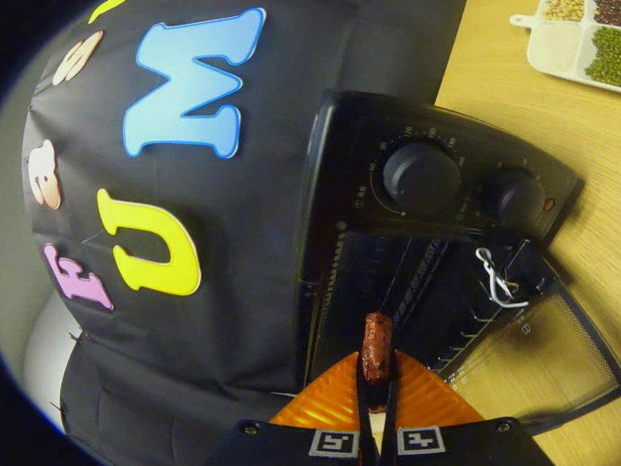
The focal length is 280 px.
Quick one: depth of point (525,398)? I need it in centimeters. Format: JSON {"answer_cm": 13.8}
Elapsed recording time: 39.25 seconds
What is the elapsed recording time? The elapsed recording time is 39.25 seconds.
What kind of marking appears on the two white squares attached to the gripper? Black-and-white fiducial marker patterns
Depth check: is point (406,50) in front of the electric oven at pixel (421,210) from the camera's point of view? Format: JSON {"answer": false}
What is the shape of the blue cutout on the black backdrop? The blue cutout is shaped like the letter M.
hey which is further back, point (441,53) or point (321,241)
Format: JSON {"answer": "point (441,53)"}
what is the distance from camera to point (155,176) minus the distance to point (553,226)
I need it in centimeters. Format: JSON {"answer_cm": 36.0}
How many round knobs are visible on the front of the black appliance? Two round knobs are visible.
